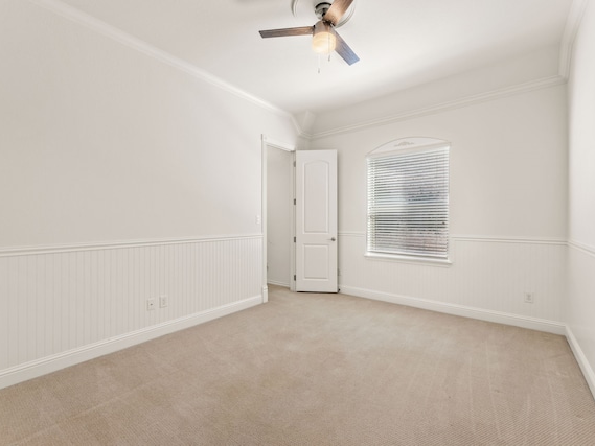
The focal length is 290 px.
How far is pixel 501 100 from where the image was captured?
10.6 ft

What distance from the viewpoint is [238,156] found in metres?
3.82

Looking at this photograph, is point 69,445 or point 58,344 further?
point 58,344

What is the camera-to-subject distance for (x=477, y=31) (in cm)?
263

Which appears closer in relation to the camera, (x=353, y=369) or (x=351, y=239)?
(x=353, y=369)

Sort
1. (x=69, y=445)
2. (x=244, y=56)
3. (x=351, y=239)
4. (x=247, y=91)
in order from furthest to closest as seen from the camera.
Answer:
(x=351, y=239)
(x=247, y=91)
(x=244, y=56)
(x=69, y=445)

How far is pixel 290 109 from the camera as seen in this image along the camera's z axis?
4497mm

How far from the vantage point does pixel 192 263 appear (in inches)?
131

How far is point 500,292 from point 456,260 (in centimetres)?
57

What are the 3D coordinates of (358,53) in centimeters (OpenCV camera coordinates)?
(63, -174, 299)

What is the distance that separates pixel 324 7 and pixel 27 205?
8.84 feet

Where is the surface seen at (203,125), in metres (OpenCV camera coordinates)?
(-1.08, -1.12, 3.41)

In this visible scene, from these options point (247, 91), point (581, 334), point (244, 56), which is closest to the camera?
point (581, 334)

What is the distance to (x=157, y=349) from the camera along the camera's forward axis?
2.72m

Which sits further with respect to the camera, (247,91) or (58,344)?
(247,91)

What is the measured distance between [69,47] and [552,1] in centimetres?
388

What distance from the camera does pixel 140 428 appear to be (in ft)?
5.53

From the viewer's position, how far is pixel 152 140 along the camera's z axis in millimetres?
2958

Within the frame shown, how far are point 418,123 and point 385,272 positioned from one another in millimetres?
2103

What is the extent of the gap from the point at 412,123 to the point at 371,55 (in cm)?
126

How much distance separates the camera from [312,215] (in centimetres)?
471

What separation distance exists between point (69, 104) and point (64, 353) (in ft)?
6.56

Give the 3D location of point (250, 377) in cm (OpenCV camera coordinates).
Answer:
(-35, 116, 220)
